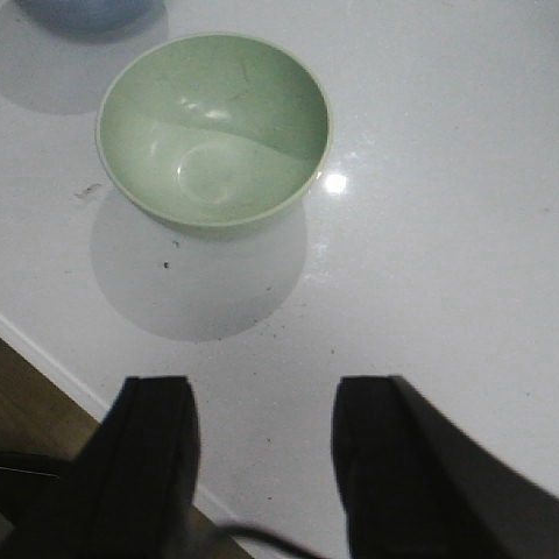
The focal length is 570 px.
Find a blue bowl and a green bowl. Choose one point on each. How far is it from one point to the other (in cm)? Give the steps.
Blue bowl: at (75, 20), depth ≈ 38.1 cm
Green bowl: at (214, 122), depth ≈ 39.1 cm
Difference in the image plane ≈ 11.2 cm
Depth difference = 39.1 - 38.1 = 1.0 cm
Straight-line distance = √(difference in the image plane² + depth difference²) = √(11.2² + 1.0²) = 11.2 cm
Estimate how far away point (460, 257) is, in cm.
35.8
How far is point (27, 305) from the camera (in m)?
0.344
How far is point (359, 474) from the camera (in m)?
0.089
